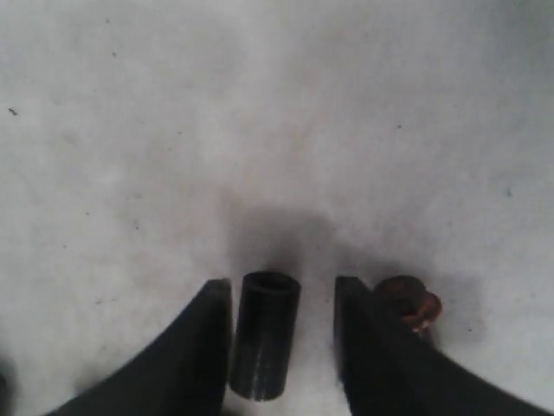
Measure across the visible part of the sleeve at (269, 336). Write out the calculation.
True span ≈ 1.7 cm
Endpoints: (236, 332), (292, 340)
Span in the image = √((292 − 236)² + (340 − 332)²) = 57 px
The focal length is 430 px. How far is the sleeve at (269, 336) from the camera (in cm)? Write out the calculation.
Depth = focal length × true span ÷ span in the image = 430 × 1.7 ÷ 57 = 12.8 cm
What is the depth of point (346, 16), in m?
0.134
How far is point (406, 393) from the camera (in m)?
0.066
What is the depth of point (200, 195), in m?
0.146
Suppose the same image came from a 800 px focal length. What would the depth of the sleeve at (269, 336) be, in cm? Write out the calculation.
Depth = focal length × true span ÷ span in the image = 800 × 1.7 ÷ 57 = 23.9 cm
